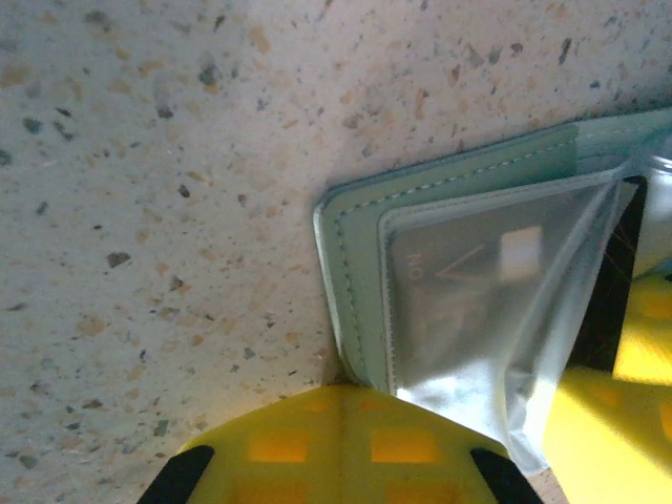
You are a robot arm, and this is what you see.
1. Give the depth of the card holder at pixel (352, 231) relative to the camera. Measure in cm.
7.3 centimeters
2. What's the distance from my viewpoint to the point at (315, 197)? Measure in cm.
6.8 centimeters
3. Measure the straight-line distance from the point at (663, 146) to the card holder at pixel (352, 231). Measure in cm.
8.1 centimeters
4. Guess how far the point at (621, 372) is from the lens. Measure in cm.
10.1 centimeters
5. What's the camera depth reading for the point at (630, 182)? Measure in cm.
9.3 centimeters
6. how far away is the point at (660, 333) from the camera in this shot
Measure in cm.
9.3 centimeters
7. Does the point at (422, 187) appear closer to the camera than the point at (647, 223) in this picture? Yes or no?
yes
